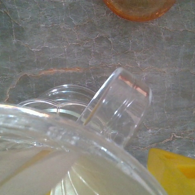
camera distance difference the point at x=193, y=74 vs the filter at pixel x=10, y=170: 14.1 centimetres
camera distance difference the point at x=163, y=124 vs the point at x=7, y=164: 14.4 centimetres
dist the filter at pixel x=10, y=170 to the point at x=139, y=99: 17.2 centimetres
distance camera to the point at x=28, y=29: 19.6 centimetres
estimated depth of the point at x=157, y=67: 20.7 centimetres
